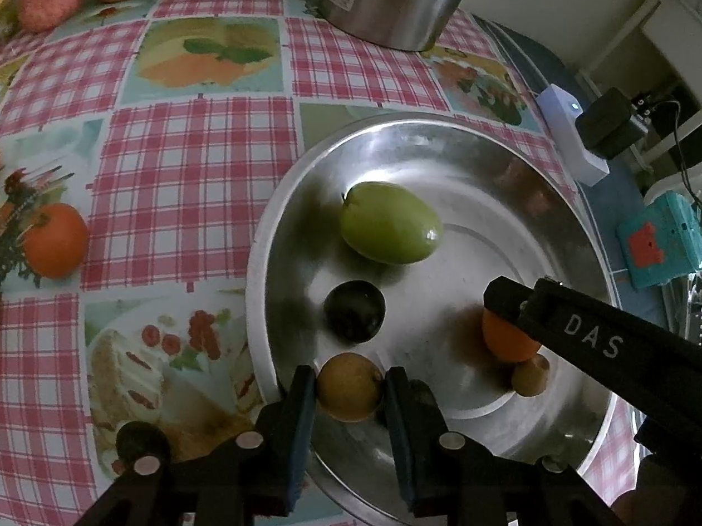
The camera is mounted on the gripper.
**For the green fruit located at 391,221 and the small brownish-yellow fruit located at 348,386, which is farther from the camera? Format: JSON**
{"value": "green fruit"}

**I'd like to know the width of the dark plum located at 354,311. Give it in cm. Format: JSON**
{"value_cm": 2.9}

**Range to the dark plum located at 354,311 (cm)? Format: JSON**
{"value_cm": 14.6}

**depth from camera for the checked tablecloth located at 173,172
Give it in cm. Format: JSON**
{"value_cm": 16.2}

